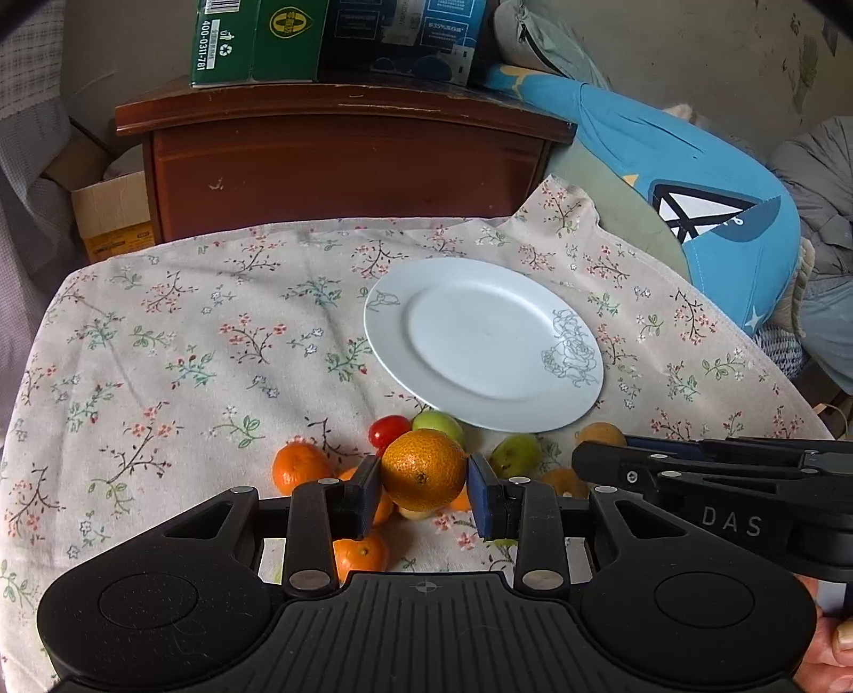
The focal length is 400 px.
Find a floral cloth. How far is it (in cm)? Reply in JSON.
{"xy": [179, 362], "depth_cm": 24.9}
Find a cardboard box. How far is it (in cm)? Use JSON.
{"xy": [256, 56], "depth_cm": 23.1}
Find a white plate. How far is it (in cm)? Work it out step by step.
Position in the image: (481, 343)
Opposite edges: (370, 292), (597, 396)
Size in the image = √((597 − 370)² + (396 − 292)²) = 250 px
Real size ≈ 20.1 cm
Distance = focal length × real size ÷ size in the image = 400 × 20.1 ÷ 250 = 32.2 cm
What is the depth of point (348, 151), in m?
0.34
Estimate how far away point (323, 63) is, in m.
0.46
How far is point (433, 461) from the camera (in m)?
0.14
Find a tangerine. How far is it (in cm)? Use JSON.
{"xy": [297, 462], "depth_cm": 19.3}
